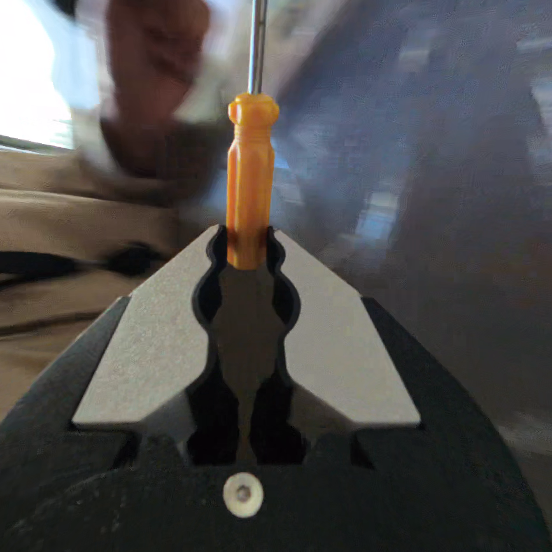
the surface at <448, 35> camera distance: 6.0 inches
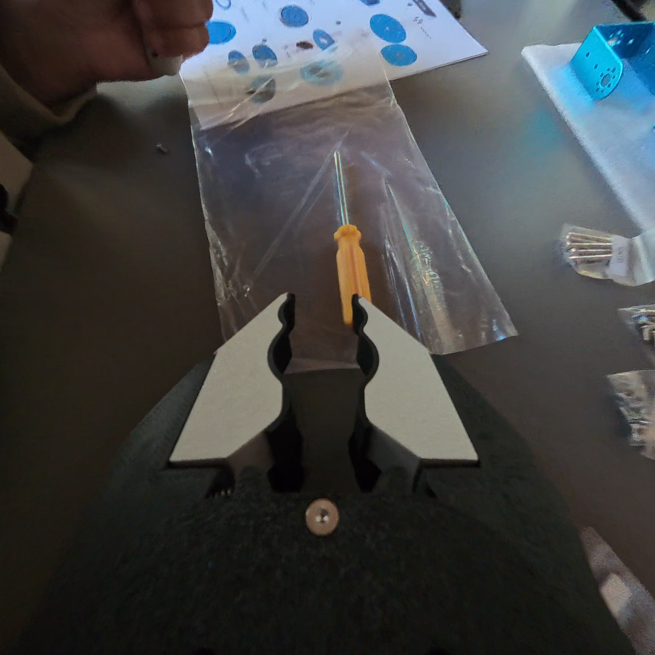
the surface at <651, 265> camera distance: 7.0 inches
